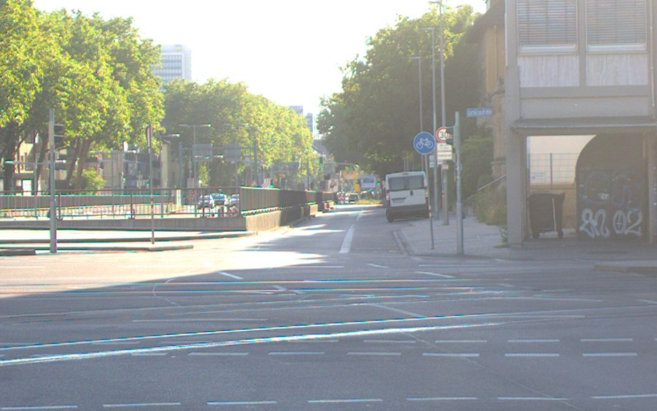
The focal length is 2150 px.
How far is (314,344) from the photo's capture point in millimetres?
20368

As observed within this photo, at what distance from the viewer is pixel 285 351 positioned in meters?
19.6

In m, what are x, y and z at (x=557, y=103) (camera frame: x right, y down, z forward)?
(5.90, -2.61, 55.19)

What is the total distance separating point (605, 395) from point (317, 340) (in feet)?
17.6

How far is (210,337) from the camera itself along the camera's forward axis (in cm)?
2152

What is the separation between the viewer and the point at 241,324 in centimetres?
2352

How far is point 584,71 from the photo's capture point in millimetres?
55066

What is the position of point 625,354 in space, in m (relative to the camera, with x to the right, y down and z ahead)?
(2.61, 1.30, 18.76)

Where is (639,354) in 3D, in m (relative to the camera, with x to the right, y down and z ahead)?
(2.73, 1.30, 18.77)

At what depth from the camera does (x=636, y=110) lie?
180ft

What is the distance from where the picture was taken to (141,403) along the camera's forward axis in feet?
49.3

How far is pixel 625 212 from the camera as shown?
191 feet

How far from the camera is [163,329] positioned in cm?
2262
